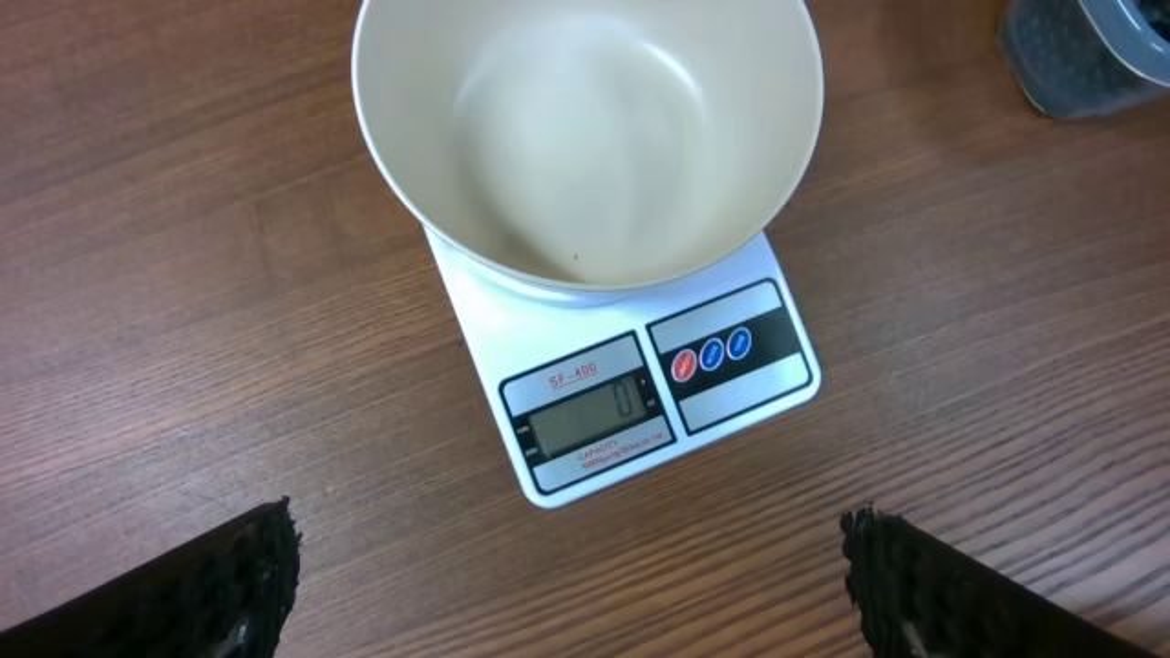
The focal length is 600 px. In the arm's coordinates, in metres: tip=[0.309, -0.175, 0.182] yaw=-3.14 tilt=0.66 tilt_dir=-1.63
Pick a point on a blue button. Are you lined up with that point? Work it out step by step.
Blue button: pixel (741, 337)
Spot straight below the gripper: (563, 483)
Error right in the picture ≈ 0.083 m
Error up in the picture ≈ 0.068 m
Picture right, in the arm's axes = (cos(yaw), sin(yaw)) = (cos(-3.14), sin(-3.14)) = (-1.000, -0.002)
Picture up, in the arm's axes = (-sin(yaw), cos(yaw)) = (0.002, -1.000)
Move = error right × picture right + error up × picture up = 0.083 × (-1.000, -0.002) + 0.068 × (0.002, -1.000) = (-0.083, -0.068) m
New position = tip + move = (0.309, -0.175) + (-0.083, -0.068) = (0.226, -0.243) m
Length of the move = √((-0.083)² + (-0.068)²) = 0.107 m
Lined up (within 0.02 m)? 0.107 ≥ 0.02, so no
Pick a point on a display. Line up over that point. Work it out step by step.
Display: pixel (587, 417)
Spot straight below the gripper: (563, 483)
Error right in the picture ≈ 0.010 m
Error up in the picture ≈ 0.030 m
Picture right, in the arm's axes = (cos(yaw), sin(yaw)) = (cos(-3.14), sin(-3.14)) = (-1.000, -0.002)
Picture up, in the arm's axes = (-sin(yaw), cos(yaw)) = (0.002, -1.000)
Move = error right × picture right + error up × picture up = 0.010 × (-1.000, -0.002) + 0.030 × (0.002, -1.000) = (-0.010, -0.030) m
New position = tip + move = (0.309, -0.175) + (-0.010, -0.030) = (0.299, -0.205) m
Length of the move = √((-0.010)² + (-0.030)²) = 0.032 m
Lined up already (within 0.02 m)? 0.032 ≥ 0.02, so no
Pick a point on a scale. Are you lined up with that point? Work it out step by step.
Scale: pixel (631, 373)
Spot straight below the gripper: (563, 483)
Error right in the picture ≈ 0.030 m
Error up in the picture ≈ 0.050 m
Picture right, in the arm's axes = (cos(yaw), sin(yaw)) = (cos(-3.14), sin(-3.14)) = (-1.000, -0.002)
Picture up, in the arm's axes = (-sin(yaw), cos(yaw)) = (0.002, -1.000)
Move = error right × picture right + error up × picture up = 0.030 × (-1.000, -0.002) + 0.050 × (0.002, -1.000) = (-0.030, -0.050) m
New position = tip + move = (0.309, -0.175) + (-0.030, -0.050) = (0.279, -0.225) m
Length of the move = √((-0.030)² + (-0.050)²) = 0.058 m
Lined up (within 0.02 m)? 0.058 ≥ 0.02, so no
